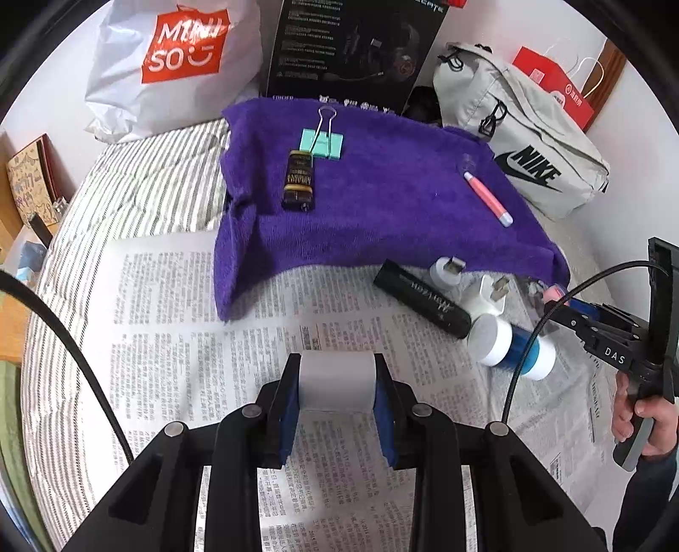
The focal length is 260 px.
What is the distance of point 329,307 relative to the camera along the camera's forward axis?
165mm

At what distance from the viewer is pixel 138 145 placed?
8.07 inches

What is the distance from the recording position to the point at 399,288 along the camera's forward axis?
0.568 ft

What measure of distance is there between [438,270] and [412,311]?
1.34 inches

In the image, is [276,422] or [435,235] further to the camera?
[435,235]

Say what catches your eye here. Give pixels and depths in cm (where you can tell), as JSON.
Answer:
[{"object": "pink tube", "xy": [488, 198], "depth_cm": 26.5}, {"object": "blue-and-white bottle", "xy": [511, 346], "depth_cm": 14.6}, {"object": "green binder clip", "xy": [321, 142], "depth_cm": 22.7}, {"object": "white cylinder", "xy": [338, 380], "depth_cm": 10.0}, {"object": "Miniso bag", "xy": [178, 64]}, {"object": "dark lighter", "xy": [299, 181], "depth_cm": 19.4}]

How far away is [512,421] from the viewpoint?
149 millimetres

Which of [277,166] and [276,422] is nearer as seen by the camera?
[276,422]

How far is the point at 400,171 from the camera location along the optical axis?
253 millimetres

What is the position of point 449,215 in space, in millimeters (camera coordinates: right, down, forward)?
(116, -81, 238)

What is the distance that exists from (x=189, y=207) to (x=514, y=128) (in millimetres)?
427

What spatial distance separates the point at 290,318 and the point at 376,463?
10.0 cm

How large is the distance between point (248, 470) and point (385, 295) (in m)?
0.144

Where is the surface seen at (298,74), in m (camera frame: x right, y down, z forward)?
(-0.049, -0.290, 0.250)

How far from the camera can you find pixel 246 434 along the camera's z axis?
0.067 meters

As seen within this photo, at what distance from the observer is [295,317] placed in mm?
157

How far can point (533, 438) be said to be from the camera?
5.62 inches

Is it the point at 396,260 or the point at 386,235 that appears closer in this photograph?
the point at 386,235
